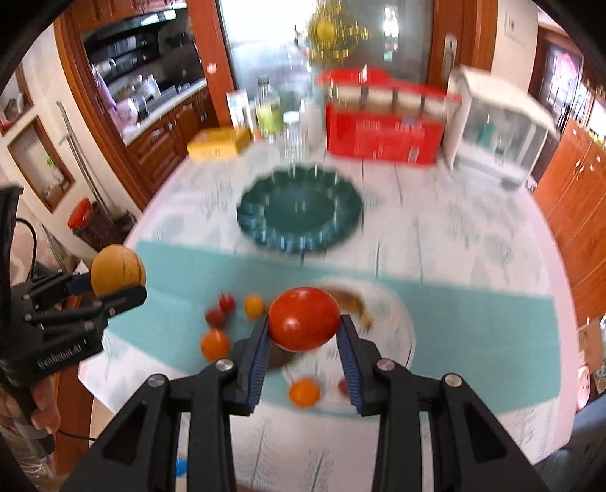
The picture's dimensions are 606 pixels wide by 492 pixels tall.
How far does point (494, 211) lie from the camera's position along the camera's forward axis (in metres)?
0.422

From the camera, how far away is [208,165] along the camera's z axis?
0.591 m

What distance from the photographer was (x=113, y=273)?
0.436ft

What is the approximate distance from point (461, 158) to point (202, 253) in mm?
643

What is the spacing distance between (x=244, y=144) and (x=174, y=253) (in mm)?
391

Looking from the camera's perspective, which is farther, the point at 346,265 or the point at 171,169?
the point at 171,169

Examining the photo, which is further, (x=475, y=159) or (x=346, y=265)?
(x=475, y=159)

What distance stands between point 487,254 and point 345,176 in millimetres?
361

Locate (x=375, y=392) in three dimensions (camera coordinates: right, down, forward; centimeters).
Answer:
(2.3, 4.2, 6.3)

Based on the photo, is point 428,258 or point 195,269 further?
point 195,269

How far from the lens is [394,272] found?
0.367m

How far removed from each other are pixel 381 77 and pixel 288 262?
0.436 m

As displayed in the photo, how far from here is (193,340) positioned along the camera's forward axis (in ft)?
1.080

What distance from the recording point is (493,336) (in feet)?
0.923

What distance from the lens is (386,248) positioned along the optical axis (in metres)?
0.394

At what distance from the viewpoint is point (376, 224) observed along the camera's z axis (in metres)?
0.423

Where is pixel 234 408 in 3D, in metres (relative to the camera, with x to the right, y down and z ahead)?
(-0.022, 0.047, 0.061)

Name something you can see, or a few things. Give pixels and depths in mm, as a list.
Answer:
- tomato (304, 318): 103 mm
